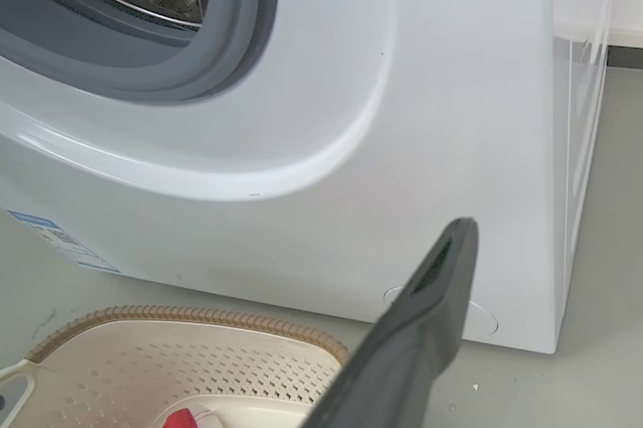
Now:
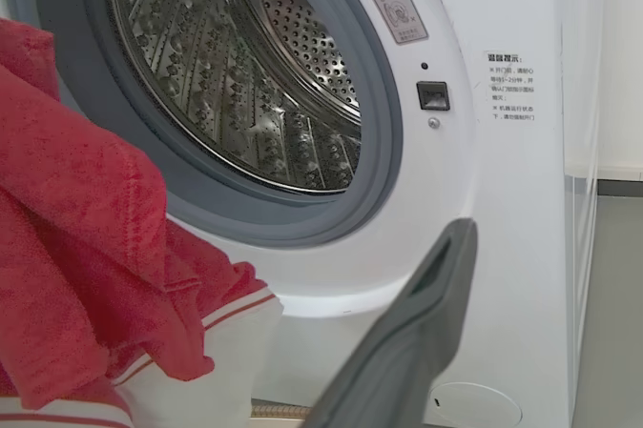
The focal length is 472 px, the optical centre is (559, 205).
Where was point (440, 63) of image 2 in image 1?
out of view
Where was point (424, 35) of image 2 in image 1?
out of view
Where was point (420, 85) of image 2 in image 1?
out of view
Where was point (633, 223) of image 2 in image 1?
out of view
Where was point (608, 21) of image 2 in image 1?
out of view
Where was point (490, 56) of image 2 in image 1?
out of view
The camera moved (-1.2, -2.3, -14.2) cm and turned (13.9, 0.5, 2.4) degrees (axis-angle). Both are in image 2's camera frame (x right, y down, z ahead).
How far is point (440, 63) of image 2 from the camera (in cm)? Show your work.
In image 1: out of view, so can't triangulate
Estimated depth ≈ 33.4 cm
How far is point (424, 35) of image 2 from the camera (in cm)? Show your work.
In image 1: out of view, so can't triangulate
Estimated depth ≈ 32.4 cm
